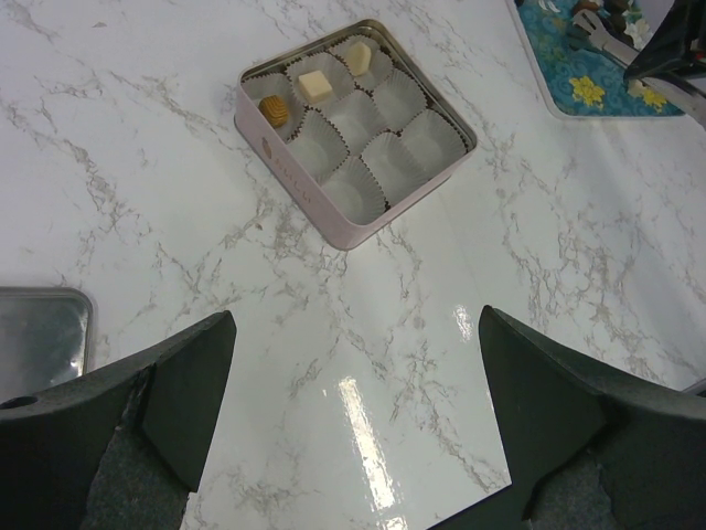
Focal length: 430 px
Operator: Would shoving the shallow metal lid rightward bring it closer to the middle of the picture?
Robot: yes
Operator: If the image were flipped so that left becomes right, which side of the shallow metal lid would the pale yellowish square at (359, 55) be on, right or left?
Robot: left
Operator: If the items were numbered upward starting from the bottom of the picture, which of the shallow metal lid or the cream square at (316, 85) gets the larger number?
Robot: the cream square
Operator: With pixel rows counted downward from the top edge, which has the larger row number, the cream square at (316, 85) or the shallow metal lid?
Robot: the shallow metal lid
